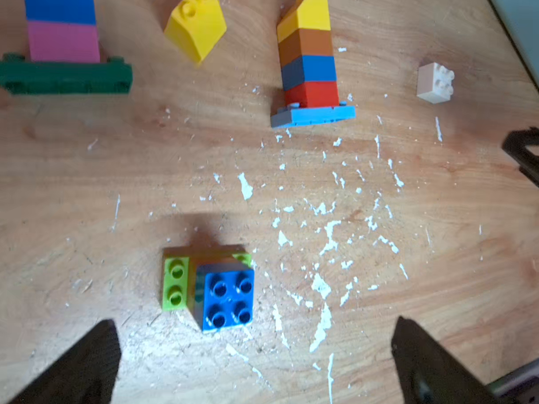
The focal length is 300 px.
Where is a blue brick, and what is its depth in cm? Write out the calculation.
Pixel: (309, 68)
Opposite edges: (282, 75), (334, 65)
Span in pixels = √((334 − 282)² + (75 − 65)²) = 53 px
Physical span ≈ 4.2 cm
Distance = focal length × physical span / span in pixels = 300 × 4.2 / 53 = 23.8 cm
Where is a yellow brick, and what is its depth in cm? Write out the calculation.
Pixel: (196, 27)
Opposite edges: (178, 4), (218, 40)
Span in pixels = √((218 − 178)² + (40 − 4)²) = 54 px
Physical span ≈ 3.4 cm
Distance = focal length × physical span / span in pixels = 300 × 3.4 / 54 = 18.9 cm
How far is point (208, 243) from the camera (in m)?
0.221
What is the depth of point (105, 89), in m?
0.188
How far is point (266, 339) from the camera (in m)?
0.239
